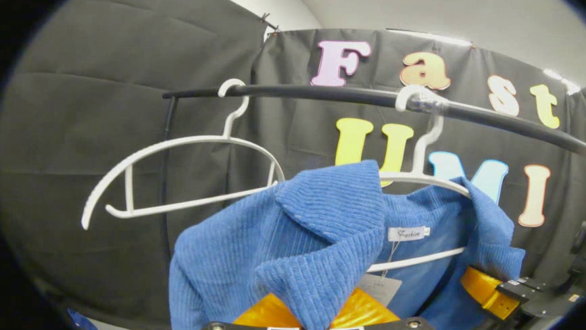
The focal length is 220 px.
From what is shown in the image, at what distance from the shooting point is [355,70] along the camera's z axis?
35.90 inches

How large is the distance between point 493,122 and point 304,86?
21.6cm

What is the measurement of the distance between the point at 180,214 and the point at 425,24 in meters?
3.211

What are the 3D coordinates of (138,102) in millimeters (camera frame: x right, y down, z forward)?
(-636, -280, 672)

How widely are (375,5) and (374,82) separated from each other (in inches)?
78.31

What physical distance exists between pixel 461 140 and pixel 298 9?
237.4 cm

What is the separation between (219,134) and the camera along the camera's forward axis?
3.323 feet

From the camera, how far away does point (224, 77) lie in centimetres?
100.0

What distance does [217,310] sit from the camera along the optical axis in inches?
4.96

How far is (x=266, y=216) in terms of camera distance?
14.3cm

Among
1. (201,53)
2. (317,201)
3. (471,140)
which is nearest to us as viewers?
(317,201)

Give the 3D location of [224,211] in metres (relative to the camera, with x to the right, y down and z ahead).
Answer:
(-0.048, 0.037, 0.143)

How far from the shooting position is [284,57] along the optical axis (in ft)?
3.490

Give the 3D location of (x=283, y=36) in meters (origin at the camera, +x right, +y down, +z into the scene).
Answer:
(-0.078, -0.885, 1.093)

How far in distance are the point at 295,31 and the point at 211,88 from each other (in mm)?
1092

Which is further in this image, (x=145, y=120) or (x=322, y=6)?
(x=322, y=6)

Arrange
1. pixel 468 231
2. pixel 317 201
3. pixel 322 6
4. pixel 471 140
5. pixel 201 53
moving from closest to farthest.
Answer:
1. pixel 317 201
2. pixel 468 231
3. pixel 471 140
4. pixel 201 53
5. pixel 322 6

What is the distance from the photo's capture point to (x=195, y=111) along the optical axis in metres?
0.906

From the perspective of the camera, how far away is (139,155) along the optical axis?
0.615ft

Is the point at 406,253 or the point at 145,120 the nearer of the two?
the point at 406,253

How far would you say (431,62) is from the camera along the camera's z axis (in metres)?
0.754

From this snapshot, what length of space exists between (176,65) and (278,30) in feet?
2.523

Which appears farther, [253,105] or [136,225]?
[253,105]
